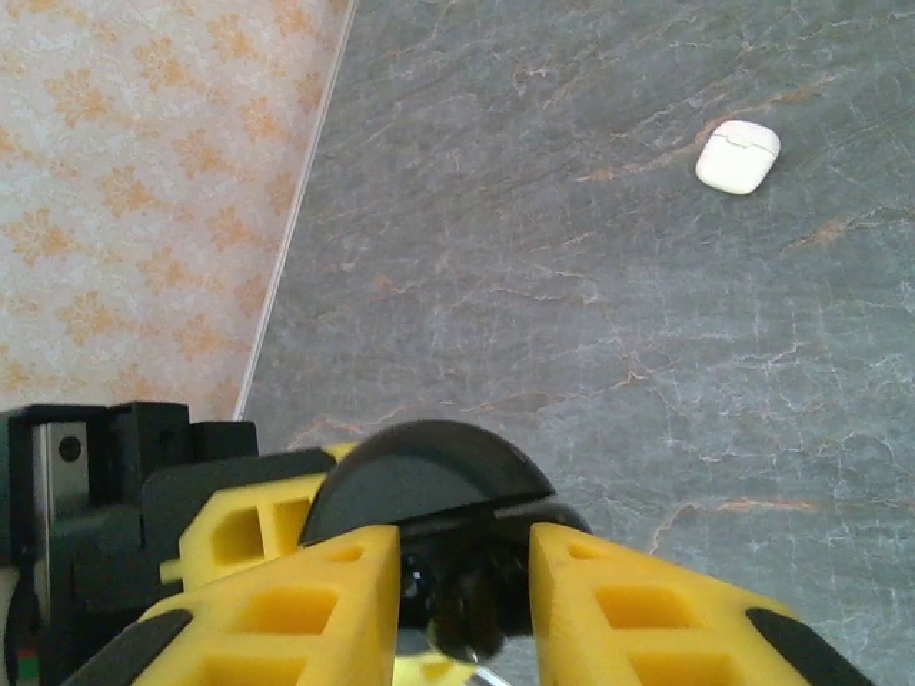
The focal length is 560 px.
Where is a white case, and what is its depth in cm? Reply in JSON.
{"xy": [739, 156], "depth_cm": 36.6}
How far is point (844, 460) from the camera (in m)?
0.32
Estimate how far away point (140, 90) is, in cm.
59.3
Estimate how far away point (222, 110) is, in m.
0.66
